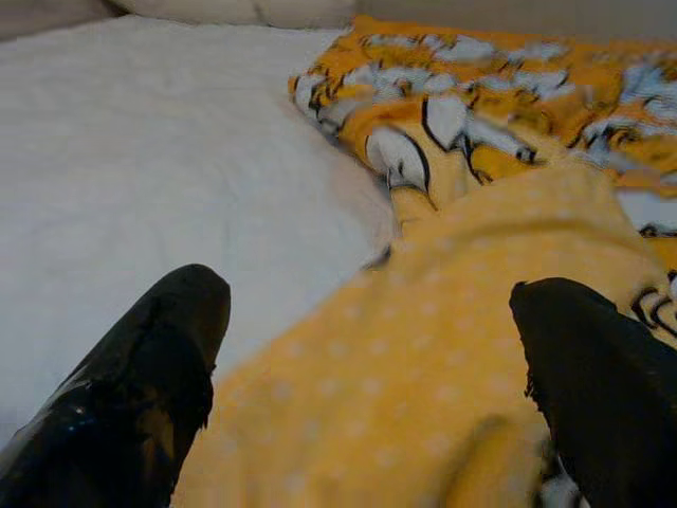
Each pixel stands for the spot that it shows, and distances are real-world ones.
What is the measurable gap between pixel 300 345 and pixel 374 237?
6.27 inches

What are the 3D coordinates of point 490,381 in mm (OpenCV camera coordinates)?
(80, 68, 227)

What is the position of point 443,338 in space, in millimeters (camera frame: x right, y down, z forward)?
(63, 52, 261)

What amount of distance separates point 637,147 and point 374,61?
502 millimetres

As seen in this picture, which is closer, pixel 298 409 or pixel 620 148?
pixel 298 409

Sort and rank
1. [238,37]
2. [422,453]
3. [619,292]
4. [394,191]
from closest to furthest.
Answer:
[422,453] < [619,292] < [394,191] < [238,37]

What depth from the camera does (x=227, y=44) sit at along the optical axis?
0.986 m

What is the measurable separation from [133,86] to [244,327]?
0.638 m

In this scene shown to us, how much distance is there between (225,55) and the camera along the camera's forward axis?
3.031ft

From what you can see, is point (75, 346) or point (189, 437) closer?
point (189, 437)

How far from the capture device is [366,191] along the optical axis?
1.566ft

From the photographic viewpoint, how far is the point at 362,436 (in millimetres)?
230

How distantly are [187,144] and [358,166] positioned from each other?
0.237 meters

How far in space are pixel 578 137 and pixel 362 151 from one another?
1.065ft

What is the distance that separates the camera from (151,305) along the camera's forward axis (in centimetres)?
7.8

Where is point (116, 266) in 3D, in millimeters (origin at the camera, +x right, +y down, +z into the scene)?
(-199, 12, 383)

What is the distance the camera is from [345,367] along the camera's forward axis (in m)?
0.264

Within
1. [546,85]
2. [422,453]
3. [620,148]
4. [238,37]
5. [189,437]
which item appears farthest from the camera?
[238,37]

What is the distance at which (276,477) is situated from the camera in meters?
0.233

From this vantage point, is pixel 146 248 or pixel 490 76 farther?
pixel 490 76

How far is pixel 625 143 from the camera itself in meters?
0.577

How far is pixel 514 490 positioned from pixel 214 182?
0.416 meters

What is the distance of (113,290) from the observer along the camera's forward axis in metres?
0.360
